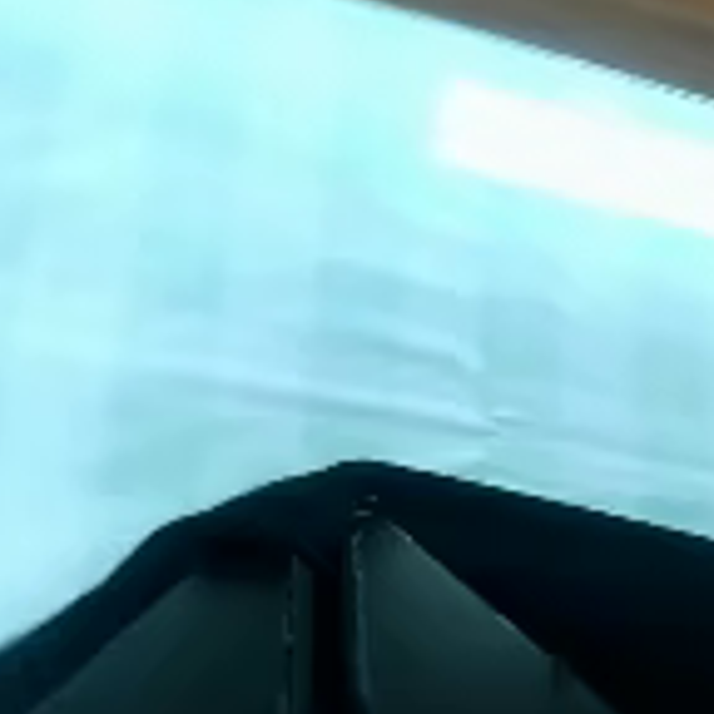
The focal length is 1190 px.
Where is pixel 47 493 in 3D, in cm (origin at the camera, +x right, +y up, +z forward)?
(-11.1, -4.9, 42.6)

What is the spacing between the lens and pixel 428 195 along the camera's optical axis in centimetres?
52.7

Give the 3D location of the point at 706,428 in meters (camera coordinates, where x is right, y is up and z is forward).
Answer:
(0.158, -0.033, 0.541)

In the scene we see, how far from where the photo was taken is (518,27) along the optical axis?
56.7 centimetres

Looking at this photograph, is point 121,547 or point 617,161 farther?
point 617,161

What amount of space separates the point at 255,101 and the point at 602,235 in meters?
0.172

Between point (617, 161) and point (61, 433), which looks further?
point (617, 161)

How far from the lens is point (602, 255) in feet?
1.802

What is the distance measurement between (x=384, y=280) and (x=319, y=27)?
0.123 meters

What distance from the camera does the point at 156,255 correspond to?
0.471 metres

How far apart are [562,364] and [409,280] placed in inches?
3.08

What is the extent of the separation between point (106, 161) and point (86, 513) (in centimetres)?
14.3

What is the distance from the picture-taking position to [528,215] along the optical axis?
54.2 centimetres

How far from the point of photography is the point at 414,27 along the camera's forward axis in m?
0.556

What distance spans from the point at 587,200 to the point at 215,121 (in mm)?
178

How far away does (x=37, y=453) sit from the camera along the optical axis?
42.9 centimetres

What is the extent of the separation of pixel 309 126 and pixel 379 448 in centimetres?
14.5

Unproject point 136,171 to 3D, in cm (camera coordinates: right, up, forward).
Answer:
(-8.9, 7.5, 47.9)

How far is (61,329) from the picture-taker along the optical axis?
44.8 centimetres

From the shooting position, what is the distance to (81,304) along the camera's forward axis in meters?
0.454
